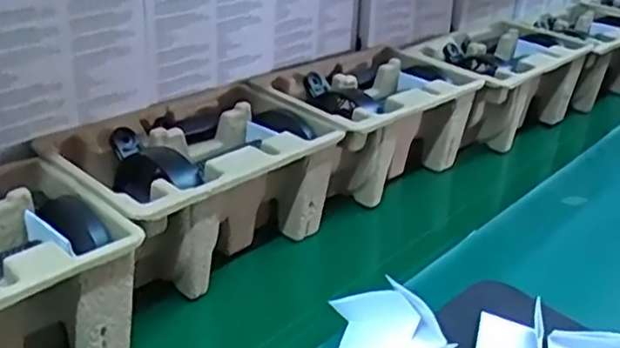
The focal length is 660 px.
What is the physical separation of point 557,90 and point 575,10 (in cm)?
29.6

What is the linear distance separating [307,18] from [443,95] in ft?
0.564

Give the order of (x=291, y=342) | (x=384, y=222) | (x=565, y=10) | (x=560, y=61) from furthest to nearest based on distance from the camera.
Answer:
(x=565, y=10), (x=560, y=61), (x=384, y=222), (x=291, y=342)

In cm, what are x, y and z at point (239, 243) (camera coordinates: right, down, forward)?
(-6.2, 6.1, 58.1)

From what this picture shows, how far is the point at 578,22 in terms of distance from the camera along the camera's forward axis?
1016 millimetres

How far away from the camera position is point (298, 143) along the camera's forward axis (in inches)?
21.39

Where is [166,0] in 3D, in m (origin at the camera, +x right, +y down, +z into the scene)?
(-0.123, -0.149, 0.563)

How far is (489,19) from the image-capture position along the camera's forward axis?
85.9cm

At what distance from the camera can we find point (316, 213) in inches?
23.82

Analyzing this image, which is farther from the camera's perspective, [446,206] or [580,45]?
[580,45]

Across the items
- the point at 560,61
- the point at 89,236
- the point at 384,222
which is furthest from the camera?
the point at 560,61

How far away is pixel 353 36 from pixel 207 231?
37.4cm

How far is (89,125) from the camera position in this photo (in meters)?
0.527

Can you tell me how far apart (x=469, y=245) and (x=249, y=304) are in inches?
8.17

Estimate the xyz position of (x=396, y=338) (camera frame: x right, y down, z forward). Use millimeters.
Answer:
(62, 117, 466)

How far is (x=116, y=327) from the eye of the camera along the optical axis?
1.445 feet

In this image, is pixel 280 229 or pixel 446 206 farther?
pixel 446 206

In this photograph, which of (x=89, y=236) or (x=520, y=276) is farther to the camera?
(x=520, y=276)

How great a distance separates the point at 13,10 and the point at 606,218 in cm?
58.0

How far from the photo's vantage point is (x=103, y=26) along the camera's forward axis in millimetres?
524

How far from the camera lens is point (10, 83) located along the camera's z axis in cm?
48.1

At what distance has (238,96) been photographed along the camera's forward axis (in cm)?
63.2

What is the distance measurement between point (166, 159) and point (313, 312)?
0.661 feet
